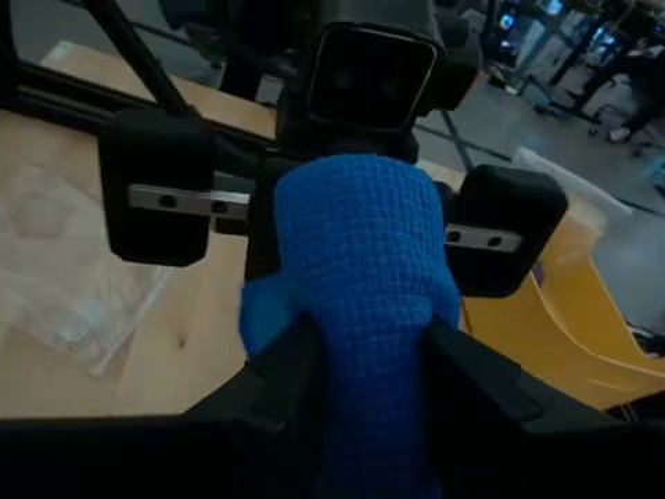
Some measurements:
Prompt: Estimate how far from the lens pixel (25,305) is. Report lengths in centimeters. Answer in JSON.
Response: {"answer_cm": 34.1}

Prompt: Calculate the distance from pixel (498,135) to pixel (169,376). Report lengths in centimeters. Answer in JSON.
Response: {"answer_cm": 328.6}

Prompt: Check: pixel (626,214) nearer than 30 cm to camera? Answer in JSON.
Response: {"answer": false}

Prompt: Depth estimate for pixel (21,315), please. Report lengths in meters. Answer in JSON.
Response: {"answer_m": 0.335}

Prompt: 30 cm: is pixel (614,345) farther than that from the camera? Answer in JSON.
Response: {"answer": true}

